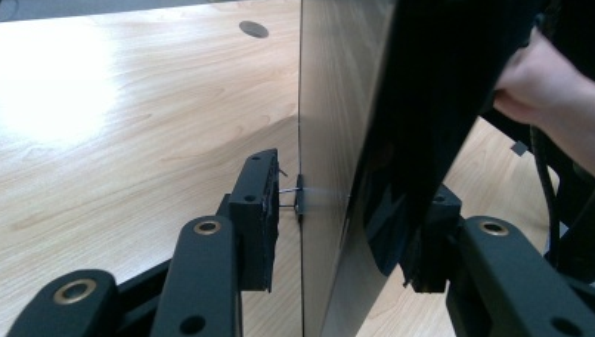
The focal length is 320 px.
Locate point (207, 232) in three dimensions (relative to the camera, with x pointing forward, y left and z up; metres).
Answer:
(0.071, 0.020, -0.014)

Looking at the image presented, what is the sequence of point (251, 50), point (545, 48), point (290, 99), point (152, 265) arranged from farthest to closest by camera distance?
point (251, 50), point (290, 99), point (545, 48), point (152, 265)

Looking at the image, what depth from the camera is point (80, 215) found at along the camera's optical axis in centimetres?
24.1

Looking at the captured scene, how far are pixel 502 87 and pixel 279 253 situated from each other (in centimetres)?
24.0

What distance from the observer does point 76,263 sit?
21.9cm

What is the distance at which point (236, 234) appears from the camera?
0.08m

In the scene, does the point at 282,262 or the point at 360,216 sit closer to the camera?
the point at 360,216

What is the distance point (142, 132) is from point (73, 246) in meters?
0.12

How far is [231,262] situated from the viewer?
0.06 metres

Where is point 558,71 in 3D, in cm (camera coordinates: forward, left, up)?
(27.0, -22.1, 8.2)

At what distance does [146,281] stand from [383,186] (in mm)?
53

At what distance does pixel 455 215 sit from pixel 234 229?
0.06 metres

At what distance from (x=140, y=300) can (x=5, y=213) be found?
0.23 meters

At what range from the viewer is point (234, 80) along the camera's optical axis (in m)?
0.41

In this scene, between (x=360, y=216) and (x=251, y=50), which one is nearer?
(x=360, y=216)

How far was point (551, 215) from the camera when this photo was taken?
1.371ft

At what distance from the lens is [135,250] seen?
23.8cm

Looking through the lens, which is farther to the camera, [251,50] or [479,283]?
[251,50]

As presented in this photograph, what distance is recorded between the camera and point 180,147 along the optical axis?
314mm

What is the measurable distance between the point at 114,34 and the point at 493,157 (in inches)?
22.26

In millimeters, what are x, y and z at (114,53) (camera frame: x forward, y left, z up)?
(369, 212, 133)

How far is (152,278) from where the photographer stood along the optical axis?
6.8cm

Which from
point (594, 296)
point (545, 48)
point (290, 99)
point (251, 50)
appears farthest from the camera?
point (251, 50)
